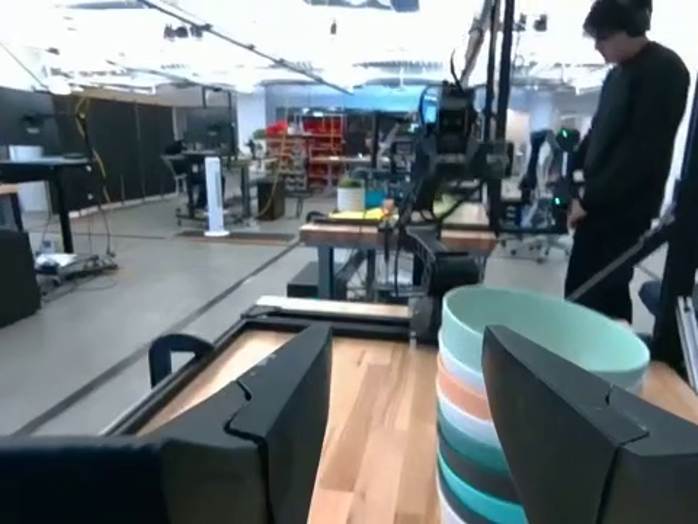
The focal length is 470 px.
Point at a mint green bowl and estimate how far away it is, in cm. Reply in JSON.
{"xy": [594, 341], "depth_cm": 38.1}
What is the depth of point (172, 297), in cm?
370.4
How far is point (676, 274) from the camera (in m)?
0.743
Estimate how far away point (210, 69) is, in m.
5.517
